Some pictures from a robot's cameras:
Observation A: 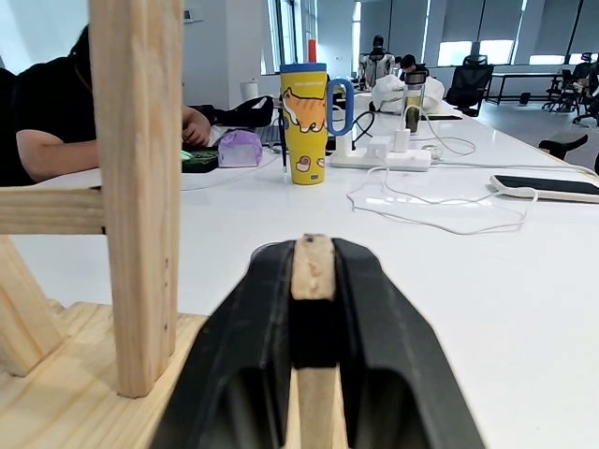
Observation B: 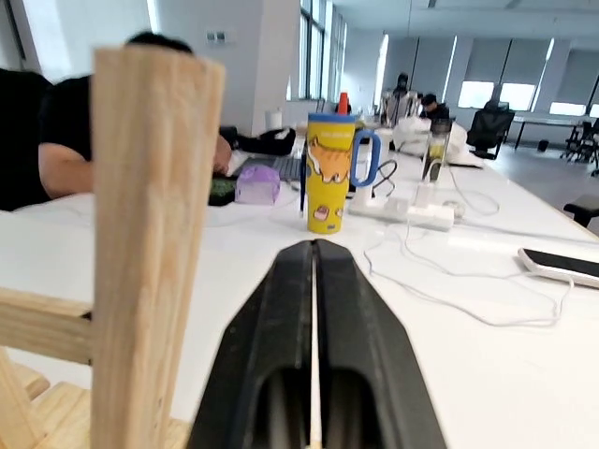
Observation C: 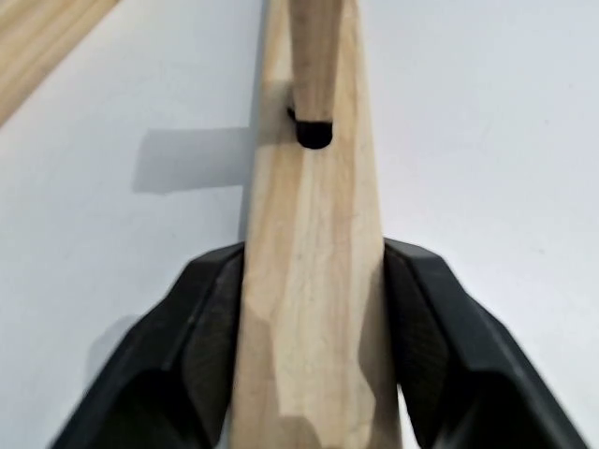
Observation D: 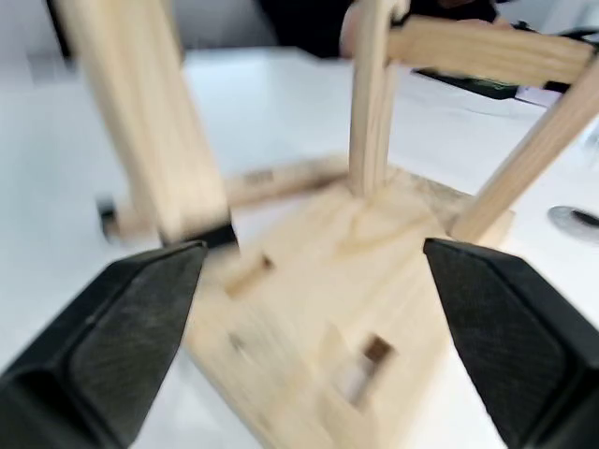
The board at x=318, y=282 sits 7 inches from the camera.
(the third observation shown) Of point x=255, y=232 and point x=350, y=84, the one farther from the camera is point x=350, y=84.
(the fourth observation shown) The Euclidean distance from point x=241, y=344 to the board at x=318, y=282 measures 2 inches.
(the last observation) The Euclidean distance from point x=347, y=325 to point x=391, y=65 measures 7 inches.
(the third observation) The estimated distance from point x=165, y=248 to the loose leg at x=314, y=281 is 2 inches.
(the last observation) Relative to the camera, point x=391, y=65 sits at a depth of 7 inches.
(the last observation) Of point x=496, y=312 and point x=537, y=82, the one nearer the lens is point x=496, y=312.
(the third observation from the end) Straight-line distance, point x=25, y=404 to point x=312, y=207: 17 inches.
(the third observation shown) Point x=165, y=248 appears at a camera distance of 4 inches.
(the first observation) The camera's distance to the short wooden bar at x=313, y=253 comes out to 3 inches.
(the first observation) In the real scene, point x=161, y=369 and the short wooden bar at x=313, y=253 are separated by 6 inches, point to point.
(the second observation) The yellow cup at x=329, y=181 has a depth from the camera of 20 inches.
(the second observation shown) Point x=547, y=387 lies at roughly 10 inches from the camera.
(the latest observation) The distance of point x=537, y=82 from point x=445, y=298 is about 5 inches.
